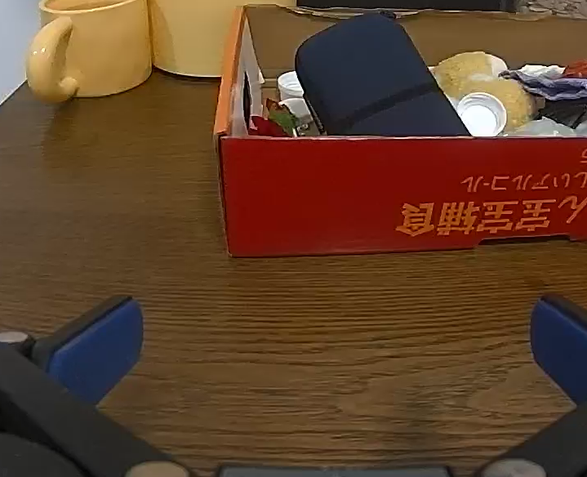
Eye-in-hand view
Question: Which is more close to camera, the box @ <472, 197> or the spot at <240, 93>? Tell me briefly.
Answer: The box @ <472, 197> is closest.

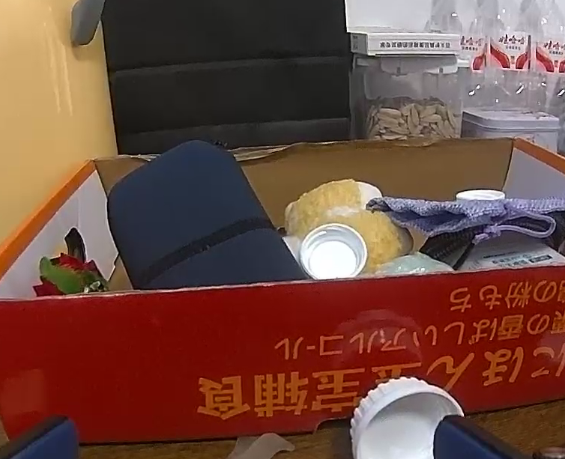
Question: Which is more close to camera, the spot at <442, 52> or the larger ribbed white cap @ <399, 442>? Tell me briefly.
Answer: The larger ribbed white cap @ <399, 442> is closest.

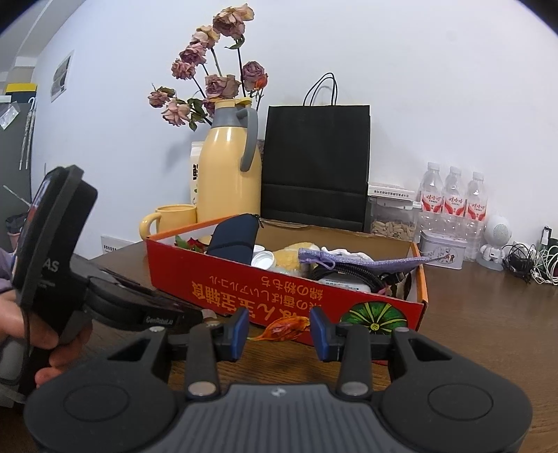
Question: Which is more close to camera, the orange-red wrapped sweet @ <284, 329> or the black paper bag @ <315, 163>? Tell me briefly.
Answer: The orange-red wrapped sweet is closest.

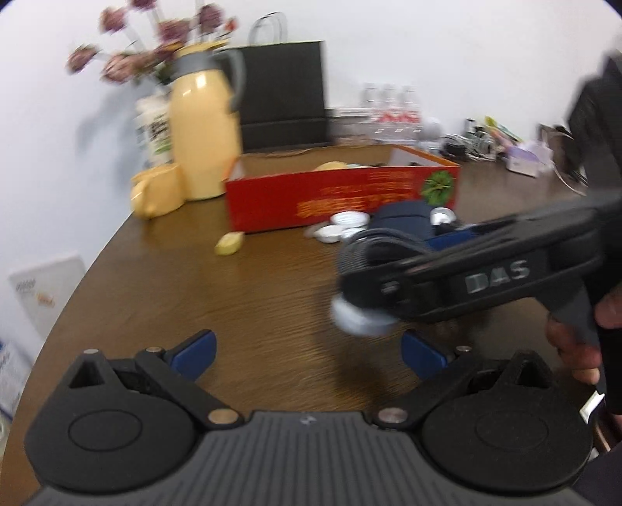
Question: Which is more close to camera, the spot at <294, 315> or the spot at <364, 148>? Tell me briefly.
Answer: The spot at <294, 315> is closest.

